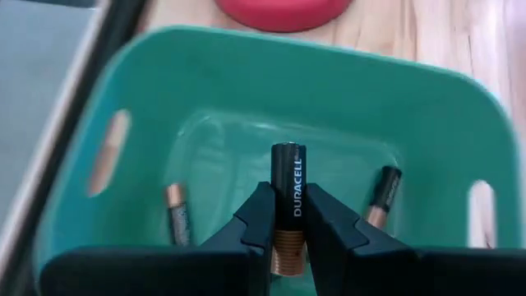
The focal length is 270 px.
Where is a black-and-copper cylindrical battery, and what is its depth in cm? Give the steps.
Pixel: (289, 160)
Edges: (288, 142), (288, 275)
Span in pixels = 275 - 142 = 133 px
Real span ≈ 4.6 cm
Depth = focal length × real span / span in pixels = 270 × 4.6 / 133 = 9.3 cm
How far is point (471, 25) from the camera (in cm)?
23.2
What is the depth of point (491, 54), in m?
0.225
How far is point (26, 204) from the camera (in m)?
0.177
